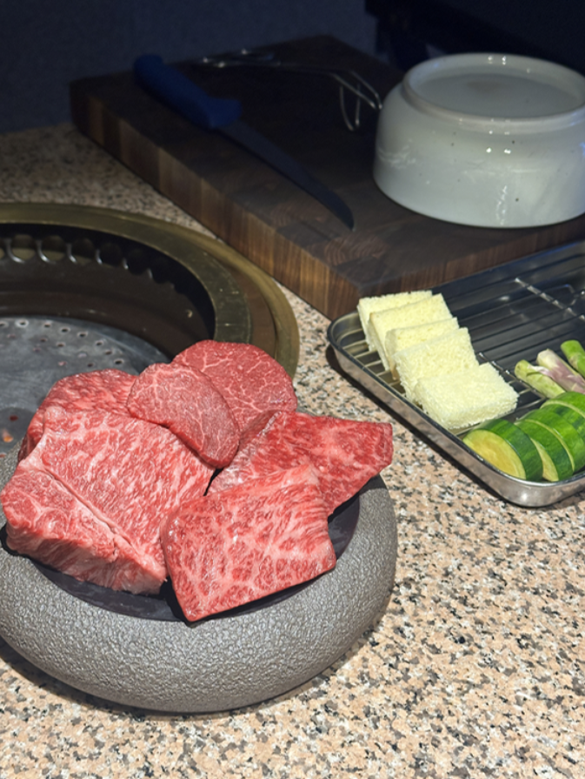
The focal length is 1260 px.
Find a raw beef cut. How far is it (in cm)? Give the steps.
Location: (318, 448)
Opposite edges: (217, 474), (391, 448)
Apparent size = sqrt((391 - 217)^2 + (474 - 448)^2) = 176 px
Physical size: about 10.1 cm
Distance from the camera = focal length * physical size / apparent size = 1260 * 10.1 / 176 = 72.3 cm
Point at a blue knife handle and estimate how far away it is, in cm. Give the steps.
Location: (184, 94)
Opposite edges: (134, 63), (231, 122)
Apparent size = sqrt((231 - 134)^2 + (122 - 63)^2) = 114 px
Physical size: about 10.3 cm
Distance from the camera = focal length * physical size / apparent size = 1260 * 10.3 / 114 = 113.8 cm
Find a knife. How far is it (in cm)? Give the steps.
Location: (229, 127)
Opposite edges: (136, 61), (353, 218)
Apparent size = sqrt((353 - 136)^2 + (218 - 61)^2) = 268 px
Physical size: about 23.9 cm
Distance from the camera = focal length * physical size / apparent size = 1260 * 23.9 / 268 = 112.4 cm
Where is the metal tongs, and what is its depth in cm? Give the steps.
Location: (333, 73)
Opposite edges: (202, 57), (380, 103)
Apparent size = sqrt((380 - 202)^2 + (103 - 57)^2) = 184 px
Physical size: about 17.8 cm
Distance from the camera = focal length * physical size / apparent size = 1260 * 17.8 / 184 = 121.9 cm
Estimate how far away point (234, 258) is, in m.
1.034
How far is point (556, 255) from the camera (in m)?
1.008
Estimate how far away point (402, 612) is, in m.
0.760
